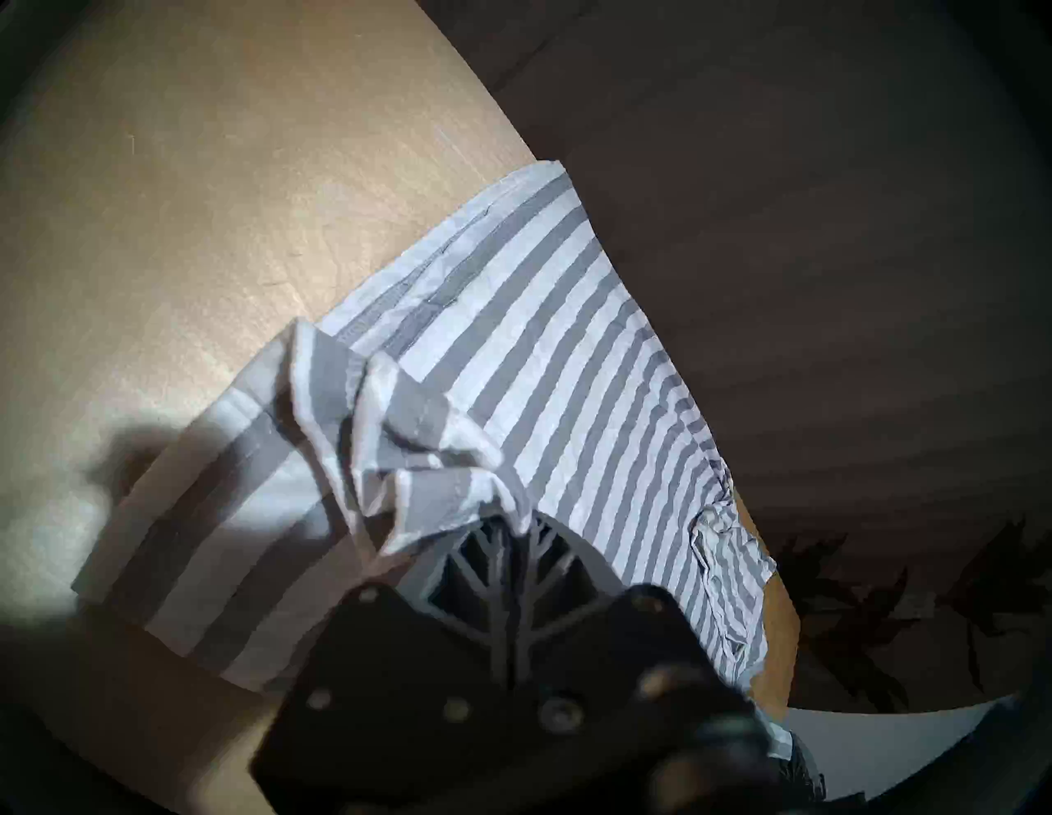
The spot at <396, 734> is 12.4 cm above the table.
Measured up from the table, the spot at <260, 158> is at 0.0 cm.
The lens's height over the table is 17.6 cm.
